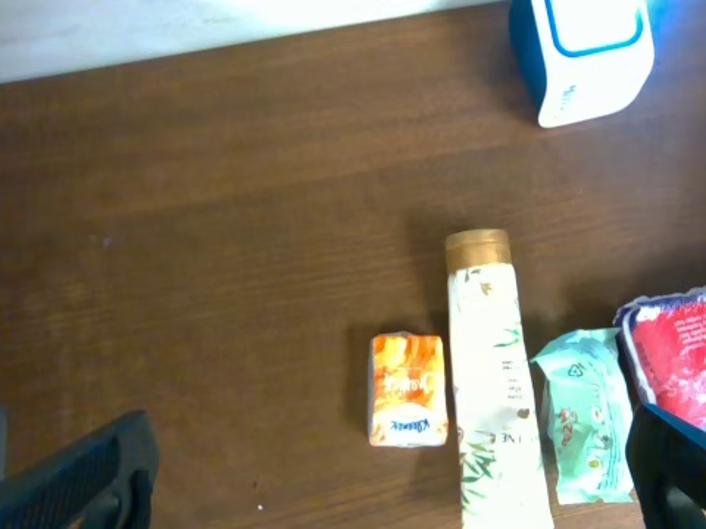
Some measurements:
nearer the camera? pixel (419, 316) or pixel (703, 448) Pixel (703, 448).
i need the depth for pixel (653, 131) 40.3 cm.
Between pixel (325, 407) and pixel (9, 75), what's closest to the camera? Pixel (325, 407).
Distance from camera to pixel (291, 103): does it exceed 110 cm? No.
